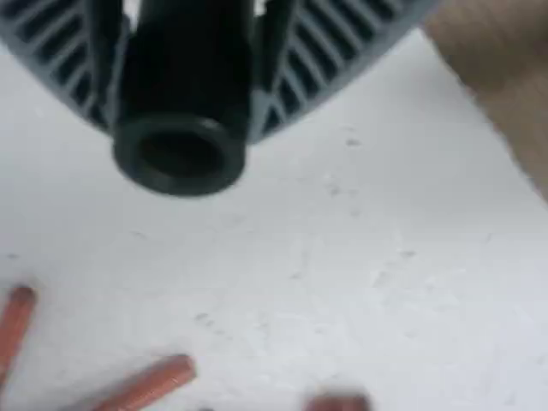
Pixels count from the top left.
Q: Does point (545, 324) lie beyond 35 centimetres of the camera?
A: No
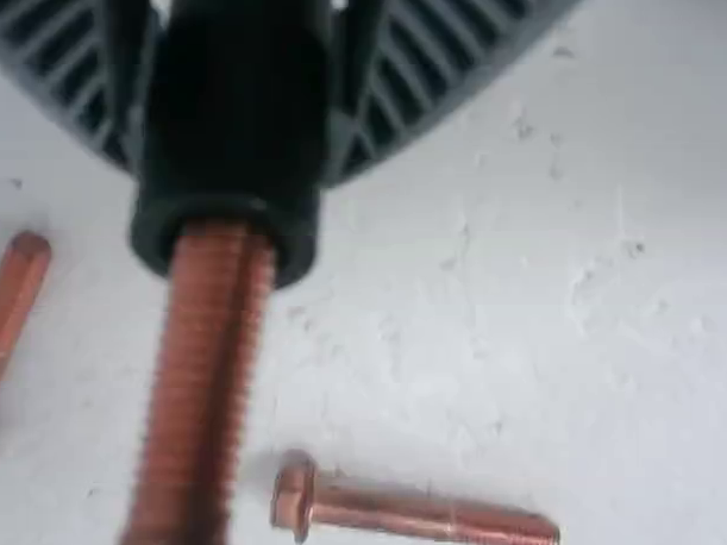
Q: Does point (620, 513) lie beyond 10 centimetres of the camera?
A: Yes
